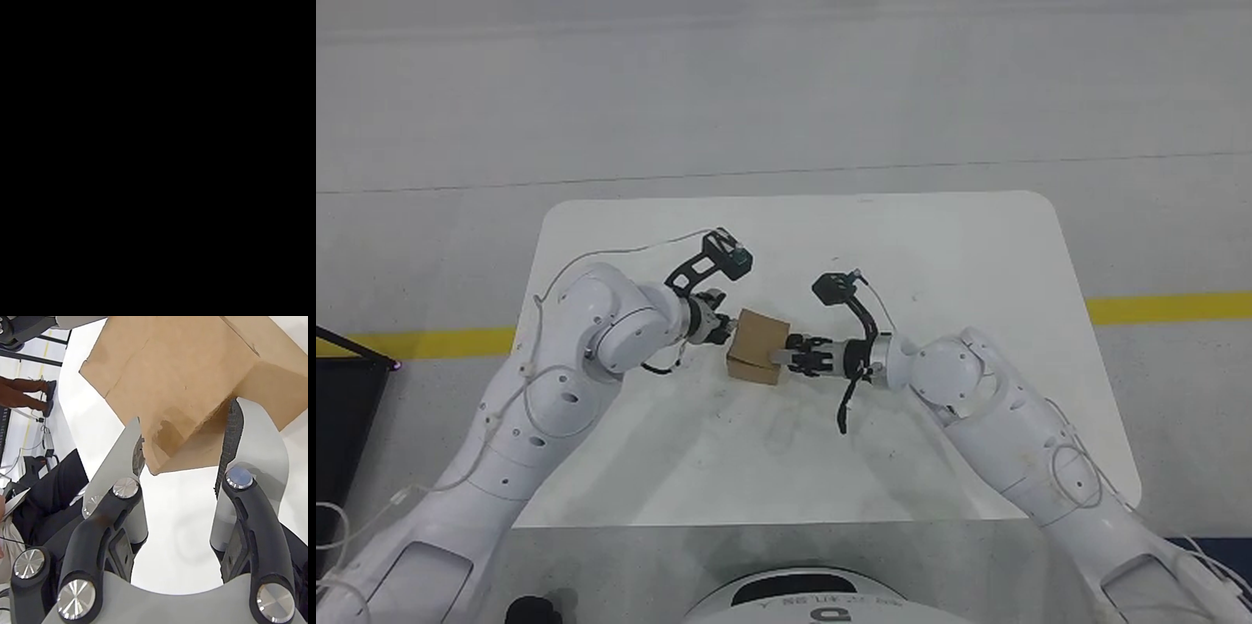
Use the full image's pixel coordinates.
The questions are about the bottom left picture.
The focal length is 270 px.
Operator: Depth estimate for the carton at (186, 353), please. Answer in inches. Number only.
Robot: 4.2
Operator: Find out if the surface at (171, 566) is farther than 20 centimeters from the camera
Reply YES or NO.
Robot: YES.
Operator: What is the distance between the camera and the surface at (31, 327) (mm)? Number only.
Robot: 128
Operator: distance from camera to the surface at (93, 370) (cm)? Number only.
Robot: 15.2
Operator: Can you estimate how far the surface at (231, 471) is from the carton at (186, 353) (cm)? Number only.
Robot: 5.7
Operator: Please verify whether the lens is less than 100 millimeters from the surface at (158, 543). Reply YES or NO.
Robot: NO.
